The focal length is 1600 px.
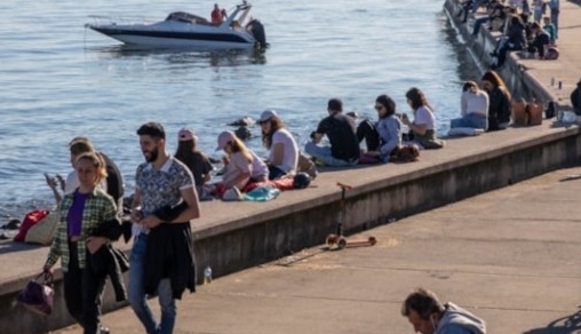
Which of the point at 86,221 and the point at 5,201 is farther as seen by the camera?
the point at 5,201

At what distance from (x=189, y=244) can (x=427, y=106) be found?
9886 millimetres

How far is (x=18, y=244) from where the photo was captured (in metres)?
12.6

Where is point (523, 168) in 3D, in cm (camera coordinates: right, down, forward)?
(304, 2, 2085)

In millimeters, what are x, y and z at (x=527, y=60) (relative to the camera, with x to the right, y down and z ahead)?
(5750, -2591, 38705)

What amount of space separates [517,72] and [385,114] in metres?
19.0

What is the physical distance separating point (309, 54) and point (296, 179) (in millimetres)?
54673

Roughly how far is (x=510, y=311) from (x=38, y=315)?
364 centimetres

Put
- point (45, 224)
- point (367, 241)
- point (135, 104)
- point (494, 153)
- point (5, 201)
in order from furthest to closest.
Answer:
1. point (135, 104)
2. point (5, 201)
3. point (494, 153)
4. point (367, 241)
5. point (45, 224)

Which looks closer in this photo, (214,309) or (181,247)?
(181,247)

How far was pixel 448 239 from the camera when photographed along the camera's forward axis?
1620cm

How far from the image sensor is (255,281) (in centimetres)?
1390

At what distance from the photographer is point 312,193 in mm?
15744

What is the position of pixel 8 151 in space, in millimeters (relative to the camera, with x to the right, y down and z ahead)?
(-6676, -366, 37968)

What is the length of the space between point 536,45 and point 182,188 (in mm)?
30493

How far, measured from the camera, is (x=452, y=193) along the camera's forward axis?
1878 cm

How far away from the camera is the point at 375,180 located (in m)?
16.8

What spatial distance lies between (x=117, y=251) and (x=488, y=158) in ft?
32.4

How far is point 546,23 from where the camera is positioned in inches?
2117

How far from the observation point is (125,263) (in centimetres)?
1038

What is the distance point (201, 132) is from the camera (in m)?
41.4

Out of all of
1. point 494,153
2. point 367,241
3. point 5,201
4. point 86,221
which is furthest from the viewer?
point 5,201
